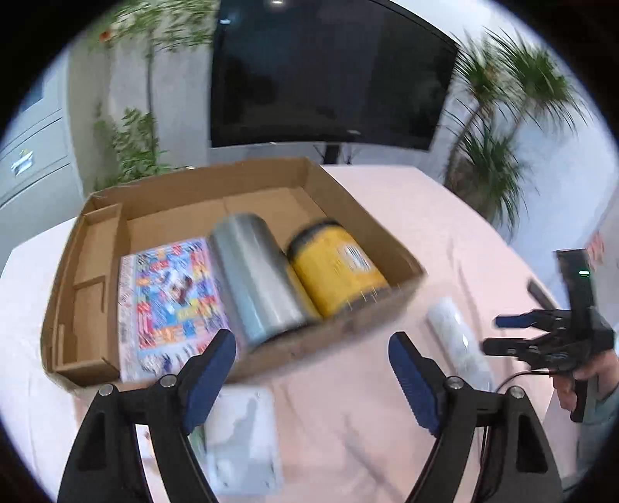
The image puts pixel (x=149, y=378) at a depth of 155 millimetres.
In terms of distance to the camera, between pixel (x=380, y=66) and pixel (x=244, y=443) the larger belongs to pixel (x=380, y=66).
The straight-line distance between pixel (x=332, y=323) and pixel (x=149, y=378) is 177 millimetres.
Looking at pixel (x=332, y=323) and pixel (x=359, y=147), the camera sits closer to pixel (x=332, y=323).
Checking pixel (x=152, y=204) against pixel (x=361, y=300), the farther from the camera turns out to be pixel (x=152, y=204).
